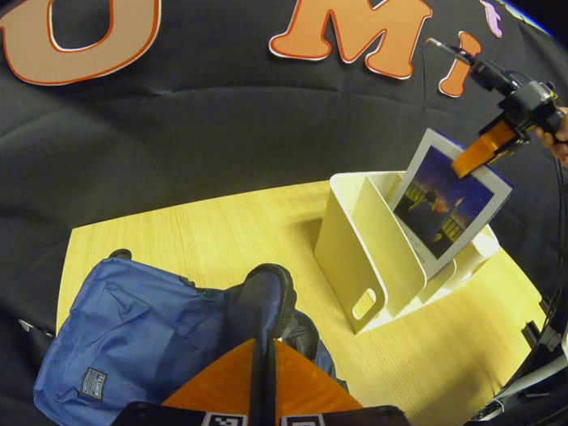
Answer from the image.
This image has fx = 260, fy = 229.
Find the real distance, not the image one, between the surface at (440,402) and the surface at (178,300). around 541mm
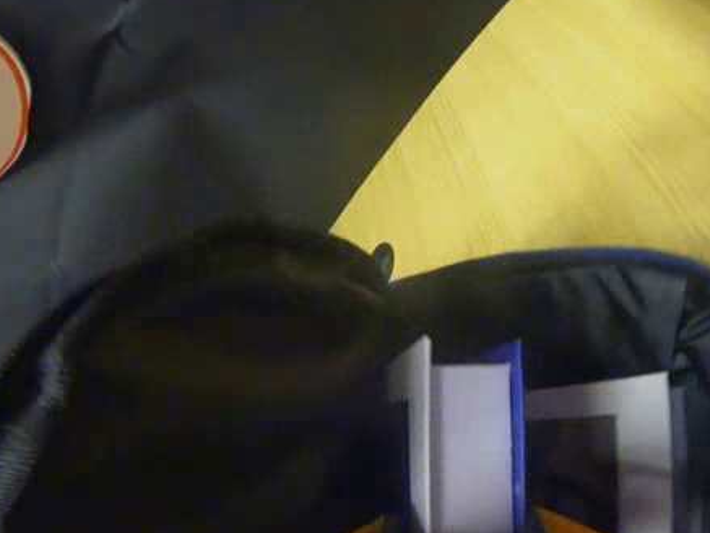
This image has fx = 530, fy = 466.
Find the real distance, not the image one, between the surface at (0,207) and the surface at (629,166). around 579mm
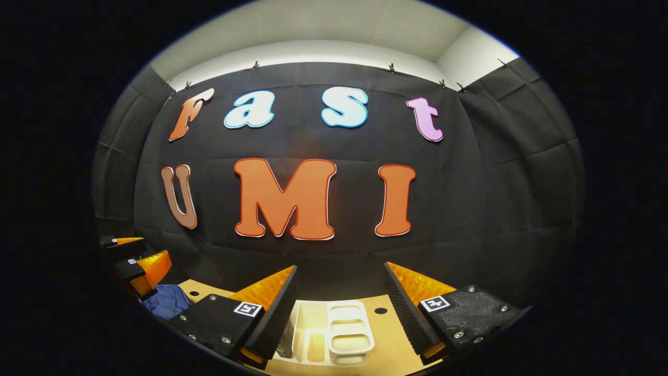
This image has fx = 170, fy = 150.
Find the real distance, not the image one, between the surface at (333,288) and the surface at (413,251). around 363mm
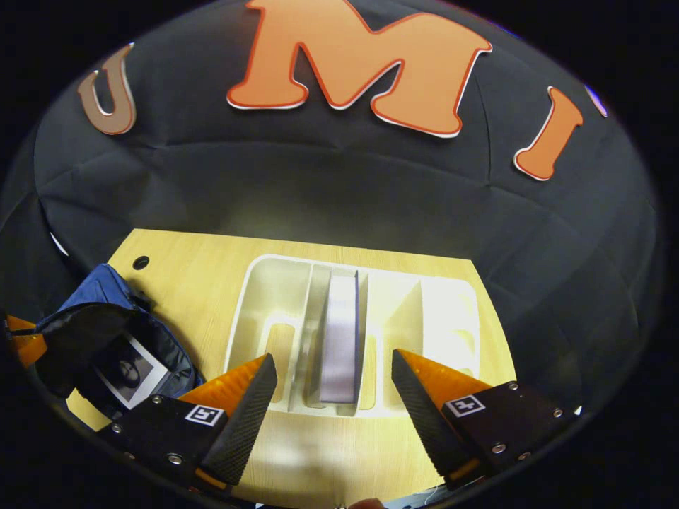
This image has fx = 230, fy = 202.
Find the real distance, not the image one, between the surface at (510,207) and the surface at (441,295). around 335mm
